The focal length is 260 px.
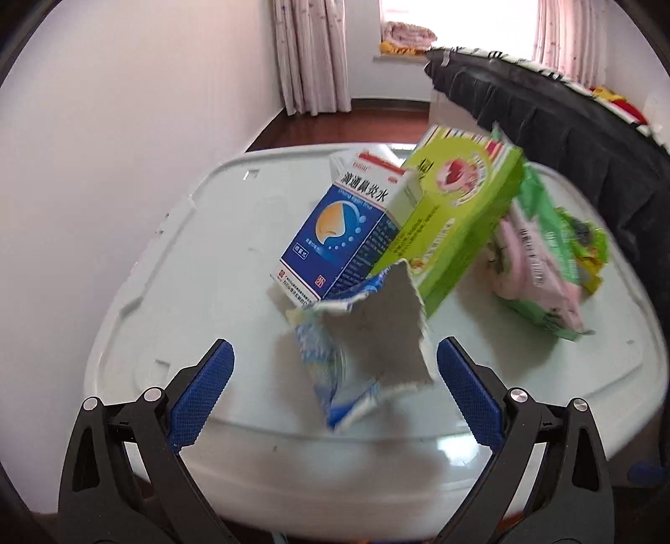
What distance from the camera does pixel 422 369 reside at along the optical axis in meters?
0.10

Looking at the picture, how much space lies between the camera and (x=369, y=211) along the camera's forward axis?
151 millimetres

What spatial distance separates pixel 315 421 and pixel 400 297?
9.5cm

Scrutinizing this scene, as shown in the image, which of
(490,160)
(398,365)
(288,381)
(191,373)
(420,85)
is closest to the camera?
(191,373)

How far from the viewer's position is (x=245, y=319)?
0.620ft

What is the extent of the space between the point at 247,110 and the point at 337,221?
1.29 m

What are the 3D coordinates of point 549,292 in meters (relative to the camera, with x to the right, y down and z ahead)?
(0.127, 0.013, 0.114)

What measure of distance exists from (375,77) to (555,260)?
6.885ft

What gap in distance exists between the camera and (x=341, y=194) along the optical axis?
16.4cm

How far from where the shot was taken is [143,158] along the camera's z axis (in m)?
0.48

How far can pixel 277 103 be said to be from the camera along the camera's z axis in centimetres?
151.8

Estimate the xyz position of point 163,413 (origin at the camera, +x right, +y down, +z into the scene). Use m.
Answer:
(-0.053, 0.044, 0.056)

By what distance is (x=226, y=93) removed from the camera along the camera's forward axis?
839 millimetres

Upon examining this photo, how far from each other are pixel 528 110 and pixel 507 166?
1.640 feet

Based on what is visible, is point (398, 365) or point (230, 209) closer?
point (398, 365)

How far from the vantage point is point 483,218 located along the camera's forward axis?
13.2 centimetres

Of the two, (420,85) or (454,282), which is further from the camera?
(420,85)
